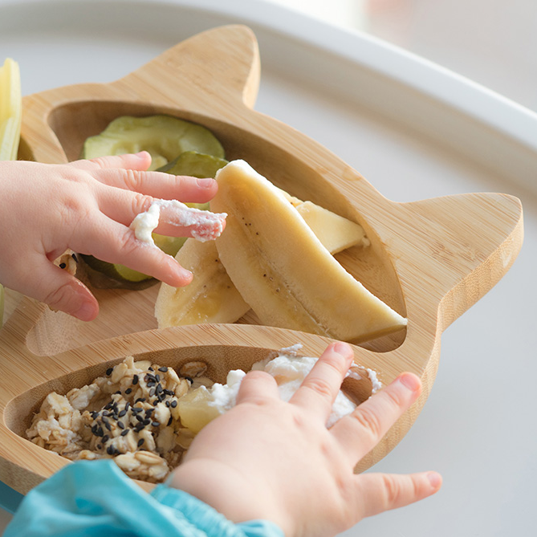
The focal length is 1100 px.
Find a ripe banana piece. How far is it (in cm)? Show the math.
Location: (218, 284)
Endpoints: (154, 313), (345, 218)
Apparent size = √((345 - 154)² + (313 - 218)²) = 213 px
Physical size ≈ 8.4 cm
Distance from the camera = focal length · physical size / apparent size = 1100 · 8.4 / 213 = 43.4 cm
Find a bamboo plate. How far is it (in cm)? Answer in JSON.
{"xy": [75, 353], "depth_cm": 40.4}
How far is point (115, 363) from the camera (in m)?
0.402
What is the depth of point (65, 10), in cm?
57.0
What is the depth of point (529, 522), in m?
0.400
